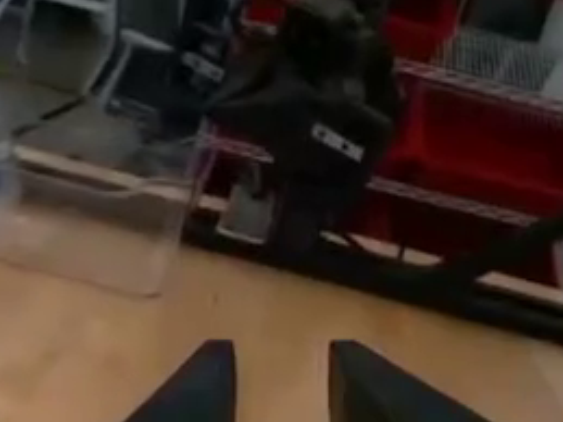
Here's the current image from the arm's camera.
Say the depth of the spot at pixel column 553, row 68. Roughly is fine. around 8 ft
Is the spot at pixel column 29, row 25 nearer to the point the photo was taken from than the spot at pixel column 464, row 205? no
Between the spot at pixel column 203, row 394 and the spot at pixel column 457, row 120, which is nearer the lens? the spot at pixel column 203, row 394
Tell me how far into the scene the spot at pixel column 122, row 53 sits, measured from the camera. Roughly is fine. around 10 ft
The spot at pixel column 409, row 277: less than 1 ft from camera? no
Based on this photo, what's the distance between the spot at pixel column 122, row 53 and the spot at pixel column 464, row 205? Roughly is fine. around 6 ft
